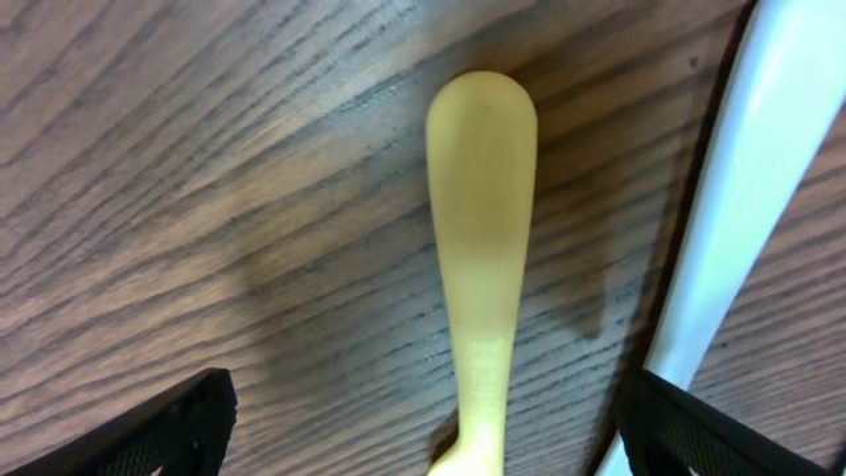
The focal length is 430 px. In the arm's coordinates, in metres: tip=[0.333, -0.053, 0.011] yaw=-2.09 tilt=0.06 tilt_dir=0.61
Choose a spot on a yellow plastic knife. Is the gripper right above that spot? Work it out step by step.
Yellow plastic knife: pixel (483, 225)
Spot straight below the gripper: (422, 338)
Error right in the picture ~ 0.013 m
Error up in the picture ~ 0.036 m
Picture right, in the arm's axes = (cos(yaw), sin(yaw)) = (cos(-2.09), sin(-2.09)) = (-0.496, -0.868)
Picture up, in the arm's axes = (-sin(yaw), cos(yaw)) = (0.868, -0.496)
Move = error right * picture right + error up * picture up = 0.013 * (-0.496, -0.868) + 0.036 * (0.868, -0.496) = (0.025, -0.029) m
New position = tip + move = (0.333, -0.053) + (0.025, -0.029) = (0.358, -0.082) m
Length of the move = sqrt(0.025**2 + (-0.029)**2) = 0.038 m
Lined up (within 0.02 m)? 0.038 >= 0.02, so no
